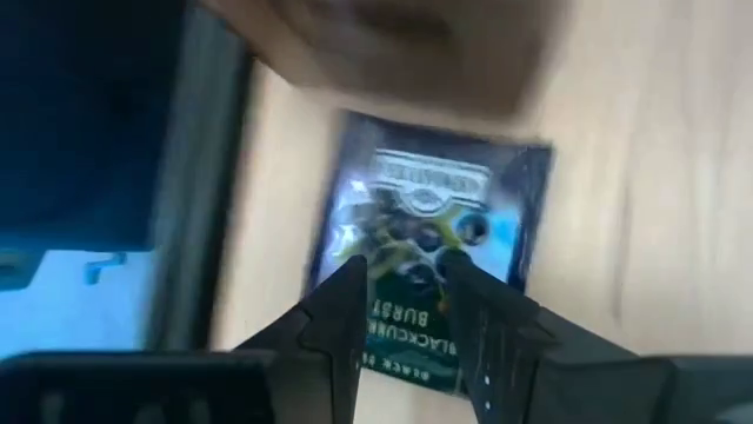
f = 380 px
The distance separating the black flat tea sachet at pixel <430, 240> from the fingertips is 1cm.
